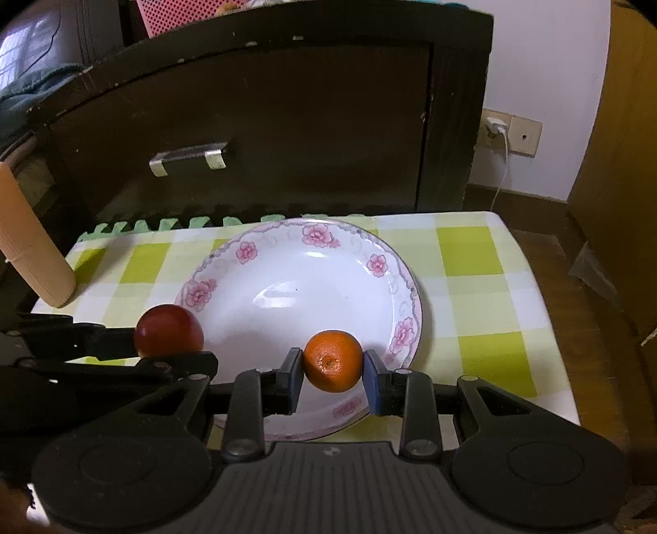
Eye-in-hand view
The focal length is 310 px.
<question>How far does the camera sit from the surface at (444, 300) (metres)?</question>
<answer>Approximately 0.234 m.</answer>
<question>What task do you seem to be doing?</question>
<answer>Moving fruit to or from a plate</answer>
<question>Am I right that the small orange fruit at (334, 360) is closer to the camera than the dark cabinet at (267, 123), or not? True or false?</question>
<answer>True.</answer>
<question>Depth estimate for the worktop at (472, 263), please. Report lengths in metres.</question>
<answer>Approximately 0.250 m.</answer>
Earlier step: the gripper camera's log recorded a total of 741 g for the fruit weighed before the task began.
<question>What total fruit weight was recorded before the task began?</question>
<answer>The recorded total fruit weight was 741 g.</answer>
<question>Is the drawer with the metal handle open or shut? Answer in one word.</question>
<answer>Shut</answer>
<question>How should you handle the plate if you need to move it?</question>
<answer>Grip it gently by the rim and keep it level, as it could chip or break.</answer>
